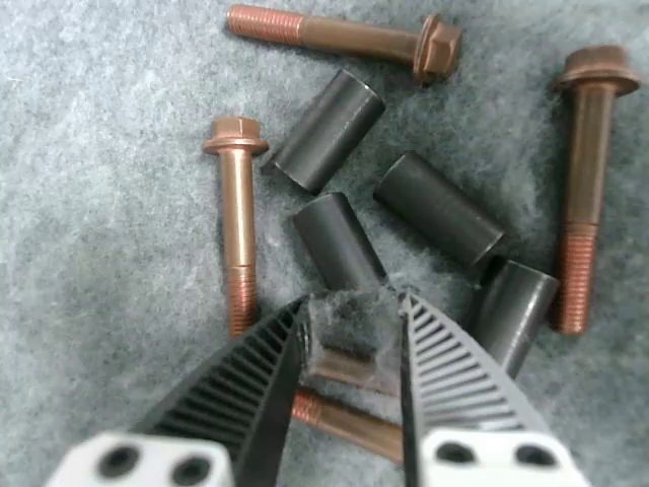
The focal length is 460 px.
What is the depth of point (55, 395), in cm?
16.0
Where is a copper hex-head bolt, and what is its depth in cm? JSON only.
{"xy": [431, 51], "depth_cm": 12.5}
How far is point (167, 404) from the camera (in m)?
0.089
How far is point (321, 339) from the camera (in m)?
0.123
